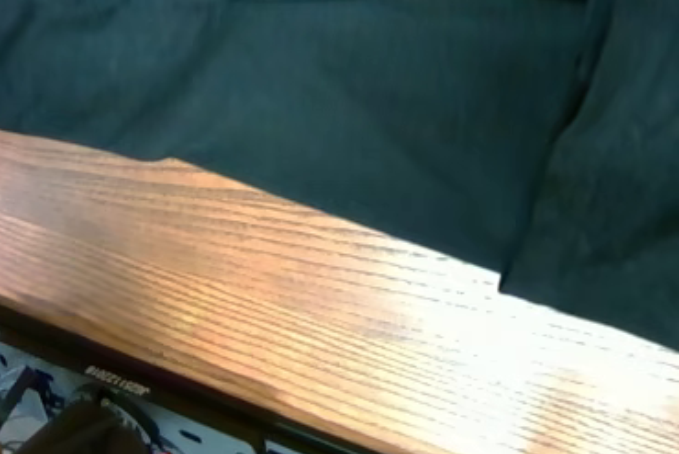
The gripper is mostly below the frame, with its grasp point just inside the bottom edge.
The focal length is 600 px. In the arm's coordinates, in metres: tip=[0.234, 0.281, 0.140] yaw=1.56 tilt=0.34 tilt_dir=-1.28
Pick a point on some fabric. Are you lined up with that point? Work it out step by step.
Fabric: pixel (657, 103)
Spot straight below the gripper: (554, 135)
Offset right in the image ~ 0.033 m
Offset up in the image ~ 0.015 m
Image right, in the arm's axes = (cos(yaw), sin(yaw)) = (cos(1.56), sin(1.56)) = (0.011, 1.000)
Image up, in the arm's axes = (-sin(yaw), cos(yaw)) = (-1.000, 0.011)
Move = offset right * image right + offset up * image up = 0.033 * (0.011, 1.000) + 0.015 * (-1.000, 0.011) = (-0.015, 0.033) m
Goal = tip + move = (0.234, 0.281) + (-0.015, 0.033) = (0.219, 0.314) m
Distance to move = sqrt((-0.015)**2 + 0.033**2) = 0.036 m
Lined up (within 0.02 m)? 0.036 >= 0.02, so no
